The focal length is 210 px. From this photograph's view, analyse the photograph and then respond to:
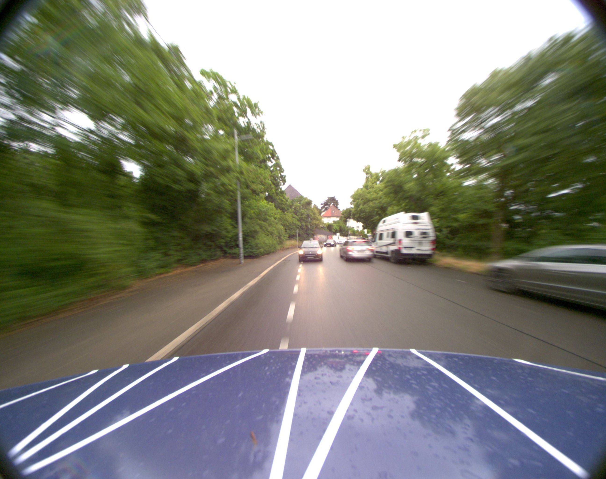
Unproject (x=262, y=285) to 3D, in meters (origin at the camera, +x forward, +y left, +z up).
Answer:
(7.91, 1.55, -1.62)

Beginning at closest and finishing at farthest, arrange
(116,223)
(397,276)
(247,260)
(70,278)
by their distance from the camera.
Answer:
(70,278) → (116,223) → (397,276) → (247,260)

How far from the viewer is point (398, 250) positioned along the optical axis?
481 inches

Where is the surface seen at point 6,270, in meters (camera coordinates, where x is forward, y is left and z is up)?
(4.01, 5.61, -0.54)

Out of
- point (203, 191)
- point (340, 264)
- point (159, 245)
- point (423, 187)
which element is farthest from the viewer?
point (423, 187)

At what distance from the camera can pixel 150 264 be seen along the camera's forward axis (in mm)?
8801

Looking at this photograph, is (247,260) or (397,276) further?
(247,260)

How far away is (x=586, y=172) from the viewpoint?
5850 millimetres

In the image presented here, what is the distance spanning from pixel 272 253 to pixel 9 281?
1789 cm

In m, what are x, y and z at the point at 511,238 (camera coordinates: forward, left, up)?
(14.76, -14.39, 0.26)

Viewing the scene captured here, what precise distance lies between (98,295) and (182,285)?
2244 mm

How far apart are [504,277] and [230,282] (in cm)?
865

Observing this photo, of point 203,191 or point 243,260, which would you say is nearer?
point 203,191

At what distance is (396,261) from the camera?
41.9 ft

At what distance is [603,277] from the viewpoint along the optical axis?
12.5 feet

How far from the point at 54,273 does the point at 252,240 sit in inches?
472

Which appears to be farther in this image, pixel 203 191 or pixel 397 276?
pixel 203 191

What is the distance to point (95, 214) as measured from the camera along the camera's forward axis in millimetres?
6413

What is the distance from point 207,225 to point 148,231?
357 centimetres

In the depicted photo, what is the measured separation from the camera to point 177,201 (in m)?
10.0

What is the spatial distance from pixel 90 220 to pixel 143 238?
405 centimetres

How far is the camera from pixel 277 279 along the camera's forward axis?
8.96m

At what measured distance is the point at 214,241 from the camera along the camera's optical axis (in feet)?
48.7
